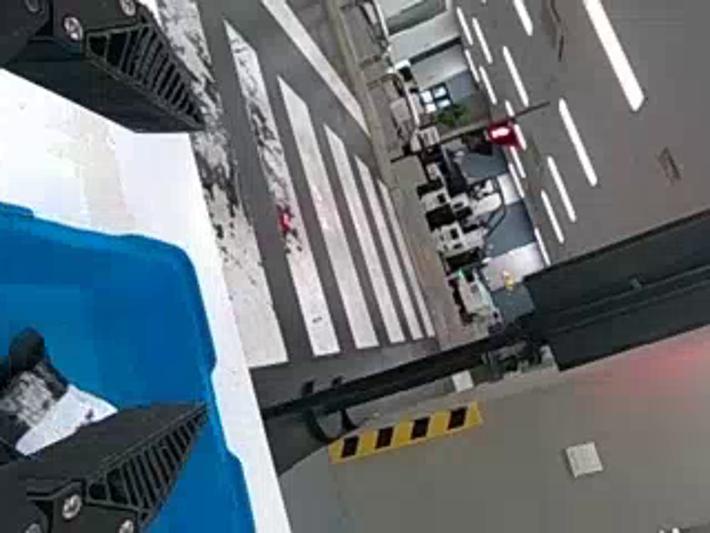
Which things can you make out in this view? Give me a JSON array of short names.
["gripper fingers", "blue bin", "black and white item in the bin", "white surface", "crosswalk-style floor stripes", "yellow and black striped marking", "ceiling lights", "green plant", "grey wall"]
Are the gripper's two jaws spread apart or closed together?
Spread apart
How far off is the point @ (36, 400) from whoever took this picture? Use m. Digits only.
0.3
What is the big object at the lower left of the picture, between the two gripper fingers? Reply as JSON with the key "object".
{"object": "blue plastic bin"}
